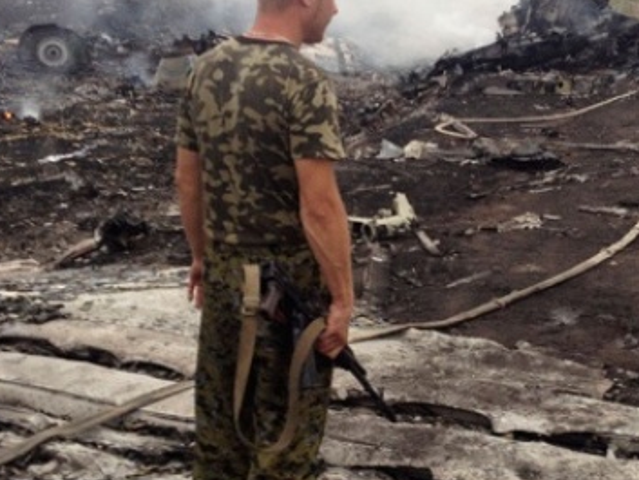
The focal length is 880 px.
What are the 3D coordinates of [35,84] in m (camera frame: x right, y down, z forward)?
(-5.44, -3.00, 17.35)

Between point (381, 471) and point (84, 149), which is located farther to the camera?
point (84, 149)

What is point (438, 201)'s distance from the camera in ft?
28.8

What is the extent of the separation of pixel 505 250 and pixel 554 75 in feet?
34.3

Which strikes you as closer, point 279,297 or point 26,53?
point 279,297

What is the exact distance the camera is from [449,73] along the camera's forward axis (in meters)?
17.2

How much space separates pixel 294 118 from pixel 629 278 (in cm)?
445

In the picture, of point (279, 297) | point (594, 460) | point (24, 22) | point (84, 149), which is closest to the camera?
point (279, 297)

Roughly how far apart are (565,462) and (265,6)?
2079 millimetres

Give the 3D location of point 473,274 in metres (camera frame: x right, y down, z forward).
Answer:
(1.15, 0.26, 6.45)

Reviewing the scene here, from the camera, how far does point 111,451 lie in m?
3.63

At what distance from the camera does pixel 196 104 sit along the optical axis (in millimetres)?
2662

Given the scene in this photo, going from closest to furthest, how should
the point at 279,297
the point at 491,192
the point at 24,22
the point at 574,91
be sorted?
1. the point at 279,297
2. the point at 491,192
3. the point at 574,91
4. the point at 24,22

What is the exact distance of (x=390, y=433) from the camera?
3681 millimetres

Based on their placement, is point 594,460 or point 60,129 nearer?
point 594,460

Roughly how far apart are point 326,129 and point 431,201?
644 cm

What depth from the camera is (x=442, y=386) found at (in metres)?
4.18

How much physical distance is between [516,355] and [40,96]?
43.7 feet

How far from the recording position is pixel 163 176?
10.9 m

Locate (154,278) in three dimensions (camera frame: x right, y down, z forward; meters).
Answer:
(-1.12, 0.26, 6.14)

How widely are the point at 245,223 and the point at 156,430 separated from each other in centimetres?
149

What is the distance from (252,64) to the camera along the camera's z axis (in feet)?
8.25

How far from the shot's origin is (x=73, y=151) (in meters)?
11.9
